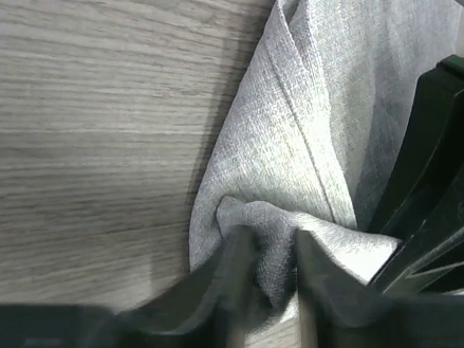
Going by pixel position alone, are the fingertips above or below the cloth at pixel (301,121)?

below

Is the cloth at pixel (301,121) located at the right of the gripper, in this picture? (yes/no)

yes

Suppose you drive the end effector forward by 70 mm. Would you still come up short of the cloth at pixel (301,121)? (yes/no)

no

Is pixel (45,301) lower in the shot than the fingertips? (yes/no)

yes

